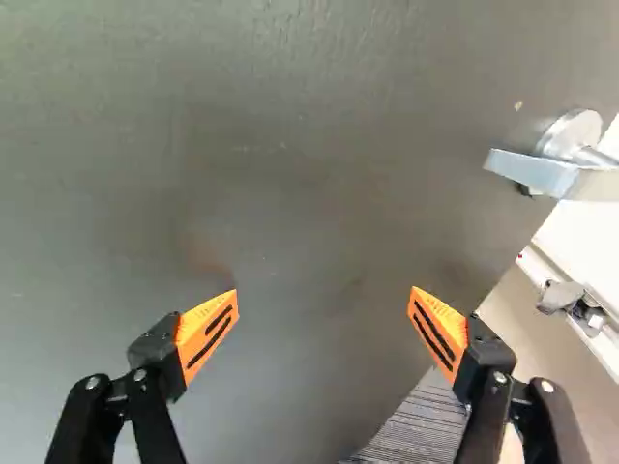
The spot at pixel (x=195, y=362) sits 13.5 centimeters from the camera.
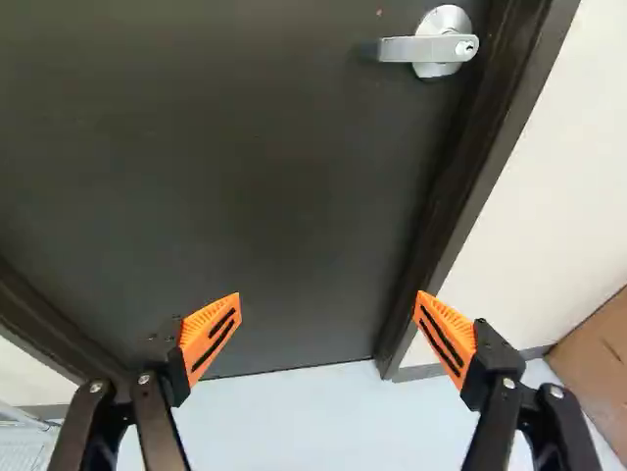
The spot at pixel (x=387, y=416) sits 84.0 centimeters from the camera.
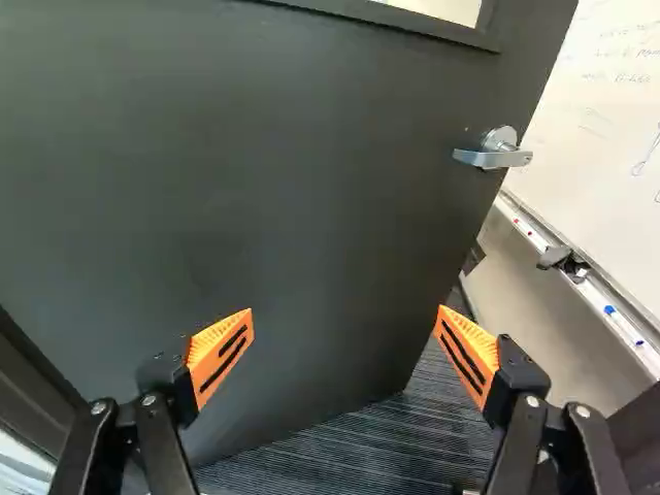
The spot at pixel (x=587, y=270) sits 72.8 centimeters from the camera.
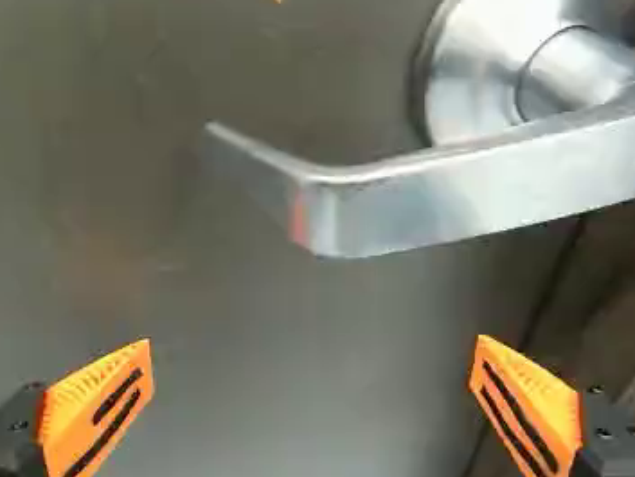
The spot at pixel (x=8, y=463) sits 10.3 centimeters from the camera.
